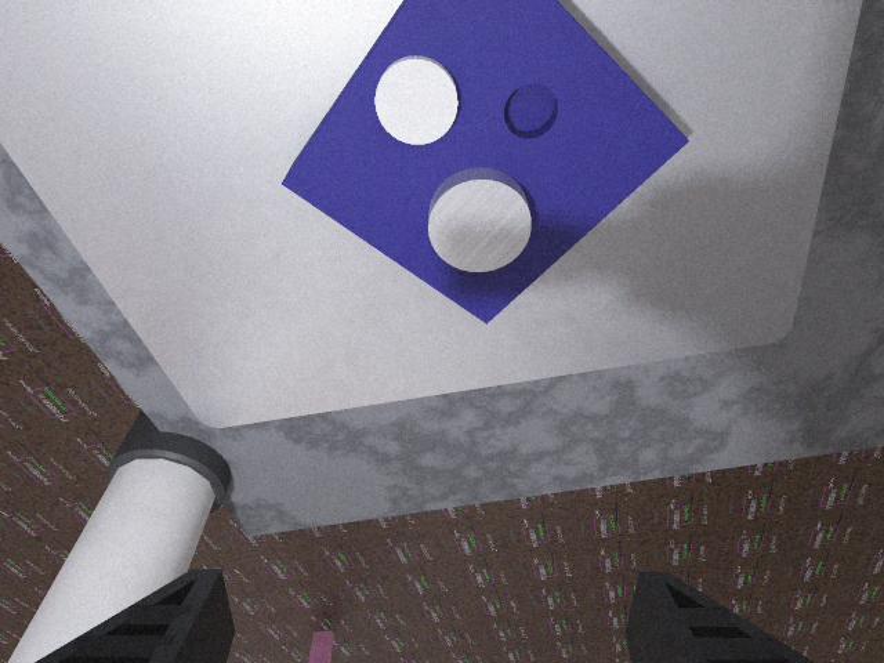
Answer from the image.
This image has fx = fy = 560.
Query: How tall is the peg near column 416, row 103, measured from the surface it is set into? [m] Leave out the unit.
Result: 0.006
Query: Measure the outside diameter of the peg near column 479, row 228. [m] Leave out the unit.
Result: 0.050
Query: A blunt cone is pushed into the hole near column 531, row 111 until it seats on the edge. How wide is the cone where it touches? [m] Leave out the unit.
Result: 0.024
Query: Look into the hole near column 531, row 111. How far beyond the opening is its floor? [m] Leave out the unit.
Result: 0.010
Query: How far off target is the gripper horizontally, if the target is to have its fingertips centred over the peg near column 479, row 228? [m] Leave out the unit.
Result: 0.043
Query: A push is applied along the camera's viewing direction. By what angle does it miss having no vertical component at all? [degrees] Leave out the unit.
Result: 52
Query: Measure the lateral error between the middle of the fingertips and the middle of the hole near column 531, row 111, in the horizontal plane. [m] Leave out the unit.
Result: 0.043
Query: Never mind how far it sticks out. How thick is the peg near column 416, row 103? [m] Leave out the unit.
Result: 0.036
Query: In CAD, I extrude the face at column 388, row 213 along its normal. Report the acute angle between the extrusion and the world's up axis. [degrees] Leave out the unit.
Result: 0
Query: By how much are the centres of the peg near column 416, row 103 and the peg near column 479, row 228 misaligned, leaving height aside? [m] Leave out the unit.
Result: 0.064
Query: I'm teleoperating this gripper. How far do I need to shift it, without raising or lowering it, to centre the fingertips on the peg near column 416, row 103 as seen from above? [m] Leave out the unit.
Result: 0.021
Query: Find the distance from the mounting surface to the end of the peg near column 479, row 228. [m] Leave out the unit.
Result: 0.014
